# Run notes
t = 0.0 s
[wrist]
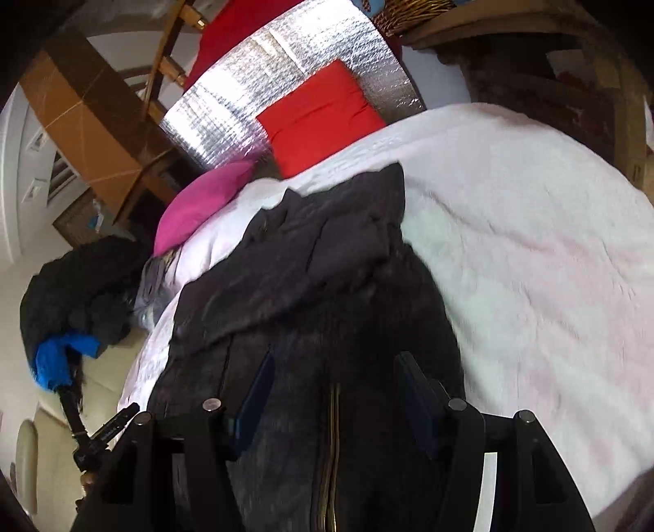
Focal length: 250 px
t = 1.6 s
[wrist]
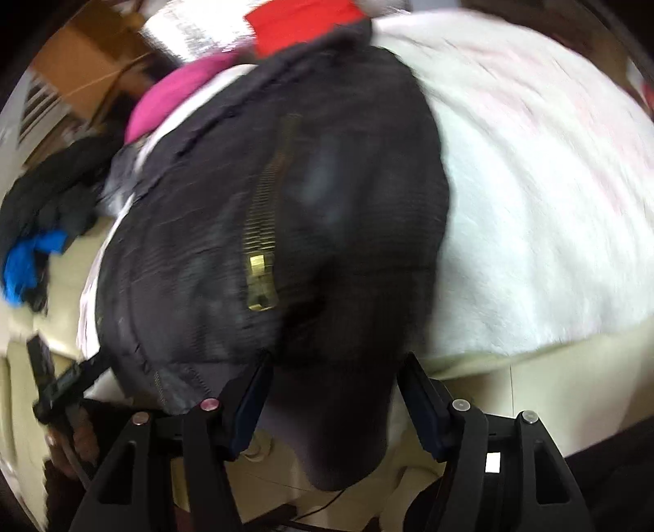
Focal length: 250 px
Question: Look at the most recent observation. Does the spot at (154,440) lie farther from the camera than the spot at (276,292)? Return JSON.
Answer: {"value": false}

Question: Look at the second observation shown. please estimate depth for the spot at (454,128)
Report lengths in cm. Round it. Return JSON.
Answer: {"value_cm": 12}

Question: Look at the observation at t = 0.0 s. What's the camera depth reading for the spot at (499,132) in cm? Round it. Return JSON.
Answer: {"value_cm": 28}

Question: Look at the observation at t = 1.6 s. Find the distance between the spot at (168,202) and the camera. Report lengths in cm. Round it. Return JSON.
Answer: {"value_cm": 22}

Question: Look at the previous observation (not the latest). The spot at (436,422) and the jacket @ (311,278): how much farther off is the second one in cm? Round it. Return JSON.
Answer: {"value_cm": 20}

